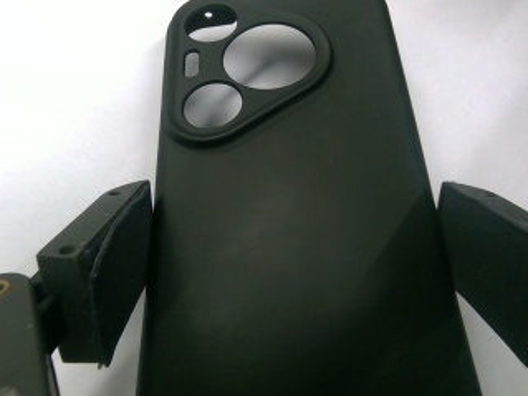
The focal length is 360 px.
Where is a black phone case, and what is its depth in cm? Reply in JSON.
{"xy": [302, 305], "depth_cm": 8.0}
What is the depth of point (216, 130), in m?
0.095
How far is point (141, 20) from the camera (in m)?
0.143
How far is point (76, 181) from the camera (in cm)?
11.2
